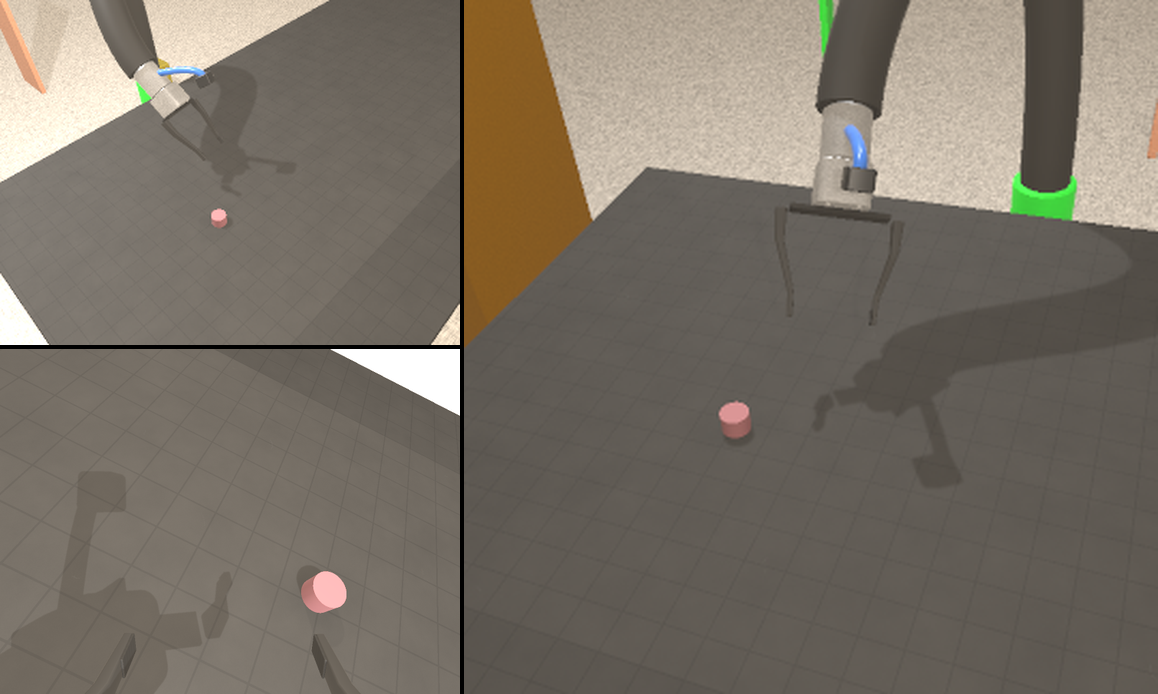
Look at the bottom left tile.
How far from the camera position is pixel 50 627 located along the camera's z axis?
20.0 centimetres

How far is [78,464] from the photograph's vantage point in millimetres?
266

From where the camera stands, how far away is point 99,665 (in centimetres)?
19.7

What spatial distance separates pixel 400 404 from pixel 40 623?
561 millimetres

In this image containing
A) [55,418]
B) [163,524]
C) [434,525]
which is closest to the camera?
[163,524]

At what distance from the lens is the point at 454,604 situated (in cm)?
30.0

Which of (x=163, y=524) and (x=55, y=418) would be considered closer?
(x=163, y=524)

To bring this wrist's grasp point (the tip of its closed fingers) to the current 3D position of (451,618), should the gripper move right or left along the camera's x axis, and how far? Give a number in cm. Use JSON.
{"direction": "right", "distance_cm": 23.0}

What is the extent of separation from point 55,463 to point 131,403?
0.362 feet

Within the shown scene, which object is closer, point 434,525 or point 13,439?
point 13,439

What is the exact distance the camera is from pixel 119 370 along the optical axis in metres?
0.339

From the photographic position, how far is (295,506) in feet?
1.010

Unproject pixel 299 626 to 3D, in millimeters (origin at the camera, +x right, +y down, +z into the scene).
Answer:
(61, 91, 246)

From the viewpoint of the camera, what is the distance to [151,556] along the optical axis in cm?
24.2

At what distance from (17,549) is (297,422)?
13.32 inches

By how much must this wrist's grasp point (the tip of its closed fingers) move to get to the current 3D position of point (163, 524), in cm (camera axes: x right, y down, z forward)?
(-5.9, -5.5, 12.6)

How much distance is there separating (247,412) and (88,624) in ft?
0.963

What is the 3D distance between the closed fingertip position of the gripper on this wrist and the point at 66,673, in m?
0.130

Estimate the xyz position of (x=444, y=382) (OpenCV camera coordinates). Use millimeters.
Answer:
(402, -260, 529)

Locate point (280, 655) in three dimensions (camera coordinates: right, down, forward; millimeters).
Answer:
(41, 110, 231)

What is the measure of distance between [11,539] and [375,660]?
32.0cm

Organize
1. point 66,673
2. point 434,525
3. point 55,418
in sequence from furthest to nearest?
point 434,525
point 55,418
point 66,673

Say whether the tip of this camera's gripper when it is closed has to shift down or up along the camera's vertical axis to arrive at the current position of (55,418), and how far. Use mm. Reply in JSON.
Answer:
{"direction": "up", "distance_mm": 161}

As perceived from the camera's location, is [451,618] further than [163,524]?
Yes

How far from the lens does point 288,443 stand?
1.158 ft

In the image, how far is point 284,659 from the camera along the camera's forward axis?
0.755ft

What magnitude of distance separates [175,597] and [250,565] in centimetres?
7.4
